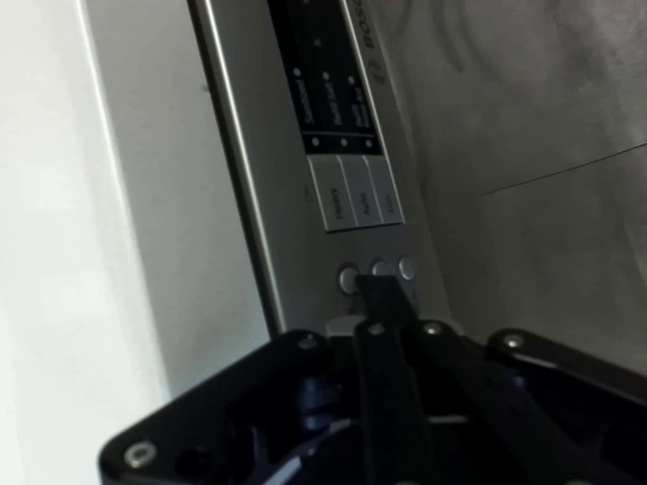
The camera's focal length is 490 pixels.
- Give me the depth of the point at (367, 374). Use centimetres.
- Roughly 10.2 cm
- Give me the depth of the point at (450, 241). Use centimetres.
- Roughly 98.7 cm
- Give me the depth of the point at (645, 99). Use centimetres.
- Roughly 80.5 cm
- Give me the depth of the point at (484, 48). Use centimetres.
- Roughly 93.9 cm
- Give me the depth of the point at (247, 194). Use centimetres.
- Roughly 16.1 cm
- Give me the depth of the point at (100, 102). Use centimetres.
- Roughly 13.1 cm
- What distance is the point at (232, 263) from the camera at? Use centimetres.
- Roughly 14.9 cm
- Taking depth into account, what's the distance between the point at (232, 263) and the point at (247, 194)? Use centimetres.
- Roughly 2.6 cm
